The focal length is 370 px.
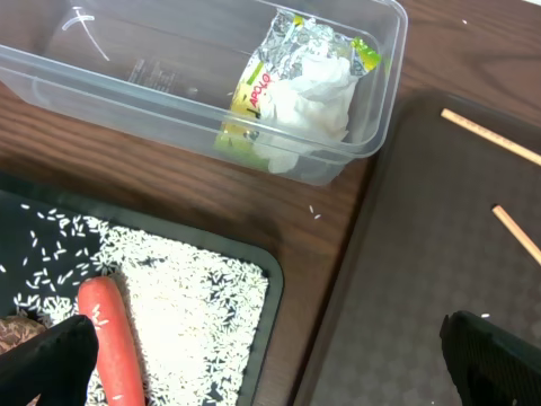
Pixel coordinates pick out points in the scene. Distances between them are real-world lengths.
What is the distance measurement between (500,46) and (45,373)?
1.556 feet

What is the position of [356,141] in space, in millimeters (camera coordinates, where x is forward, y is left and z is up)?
(254, -60, 43)

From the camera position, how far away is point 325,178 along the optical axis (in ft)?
1.01

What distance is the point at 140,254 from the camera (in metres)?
0.29

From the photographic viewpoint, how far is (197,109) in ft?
0.77

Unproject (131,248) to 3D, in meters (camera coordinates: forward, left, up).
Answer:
(0.295, 0.112, -0.037)

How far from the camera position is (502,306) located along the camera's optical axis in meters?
0.31

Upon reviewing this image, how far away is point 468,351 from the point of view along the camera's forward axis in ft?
0.28

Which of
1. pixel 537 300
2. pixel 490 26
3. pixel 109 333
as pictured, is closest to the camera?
pixel 109 333

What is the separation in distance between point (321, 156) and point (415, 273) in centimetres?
13.8

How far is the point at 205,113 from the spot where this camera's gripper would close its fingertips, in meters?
0.17

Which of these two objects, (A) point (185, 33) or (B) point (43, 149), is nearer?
(B) point (43, 149)

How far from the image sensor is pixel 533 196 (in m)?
0.34

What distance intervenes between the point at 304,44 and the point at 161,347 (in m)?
0.26

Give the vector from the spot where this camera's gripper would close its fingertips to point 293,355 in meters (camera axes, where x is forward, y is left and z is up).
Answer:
(0.191, -0.019, -0.086)

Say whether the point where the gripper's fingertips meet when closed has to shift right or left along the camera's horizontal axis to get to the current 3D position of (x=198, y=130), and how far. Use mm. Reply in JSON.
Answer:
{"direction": "left", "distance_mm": 52}

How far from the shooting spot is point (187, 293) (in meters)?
0.29

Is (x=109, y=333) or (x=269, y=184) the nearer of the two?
(x=109, y=333)

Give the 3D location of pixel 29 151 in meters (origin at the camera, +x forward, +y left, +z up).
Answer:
(0.316, 0.209, 0.045)

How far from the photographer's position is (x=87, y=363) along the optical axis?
0.09 meters

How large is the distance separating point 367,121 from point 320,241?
11.0 centimetres

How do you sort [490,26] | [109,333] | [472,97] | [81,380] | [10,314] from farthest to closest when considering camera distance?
[490,26]
[472,97]
[10,314]
[109,333]
[81,380]

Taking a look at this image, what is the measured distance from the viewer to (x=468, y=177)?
13.38 inches

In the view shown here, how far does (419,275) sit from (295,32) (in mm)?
224

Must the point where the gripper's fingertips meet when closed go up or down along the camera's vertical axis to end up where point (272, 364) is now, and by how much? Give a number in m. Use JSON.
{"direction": "down", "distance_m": 0.092}

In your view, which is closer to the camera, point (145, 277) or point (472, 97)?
point (145, 277)

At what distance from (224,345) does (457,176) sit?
0.836 ft
